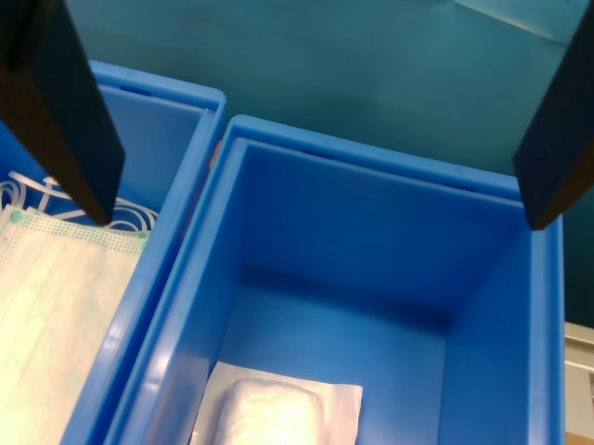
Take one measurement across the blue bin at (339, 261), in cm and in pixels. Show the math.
Physical span ≈ 16.1 cm
Edge pixels: (168, 280), (561, 280)
Apparent span = 561 − 168 = 393 px
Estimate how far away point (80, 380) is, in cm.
30.0
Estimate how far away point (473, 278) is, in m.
0.318
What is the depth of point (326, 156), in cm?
26.2
